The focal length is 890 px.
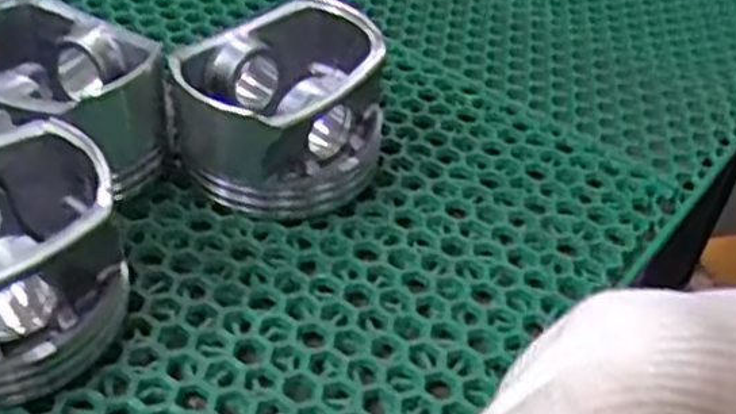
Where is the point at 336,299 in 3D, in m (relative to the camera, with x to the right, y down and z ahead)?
(-0.011, 0.031, 0.296)

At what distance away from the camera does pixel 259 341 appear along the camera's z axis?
28.0cm

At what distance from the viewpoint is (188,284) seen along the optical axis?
0.296 meters

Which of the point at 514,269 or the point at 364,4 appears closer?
the point at 514,269

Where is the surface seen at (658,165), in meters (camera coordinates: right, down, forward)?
(0.122, -0.017, 0.375)

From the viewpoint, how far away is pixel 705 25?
1.585 feet

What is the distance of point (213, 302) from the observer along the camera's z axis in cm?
28.9

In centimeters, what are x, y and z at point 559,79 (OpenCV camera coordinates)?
(8.9, -6.0, 41.8)

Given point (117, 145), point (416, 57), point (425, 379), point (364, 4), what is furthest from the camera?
point (364, 4)

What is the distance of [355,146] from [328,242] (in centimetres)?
3.7

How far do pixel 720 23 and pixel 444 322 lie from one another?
11.37 inches

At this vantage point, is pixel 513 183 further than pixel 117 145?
Yes

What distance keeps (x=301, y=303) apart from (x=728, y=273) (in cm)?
82.5

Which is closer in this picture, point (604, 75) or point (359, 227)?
point (359, 227)

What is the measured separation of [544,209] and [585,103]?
3.31 inches

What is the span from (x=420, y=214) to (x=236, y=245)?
0.069 metres

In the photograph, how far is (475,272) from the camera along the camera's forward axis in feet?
1.025

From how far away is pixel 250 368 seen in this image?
0.893 feet

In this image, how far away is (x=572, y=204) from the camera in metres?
0.343

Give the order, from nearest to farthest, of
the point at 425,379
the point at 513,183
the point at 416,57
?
1. the point at 425,379
2. the point at 513,183
3. the point at 416,57

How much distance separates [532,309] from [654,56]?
0.199 m

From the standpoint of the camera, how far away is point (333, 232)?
1.054ft

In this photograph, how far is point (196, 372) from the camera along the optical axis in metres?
0.272
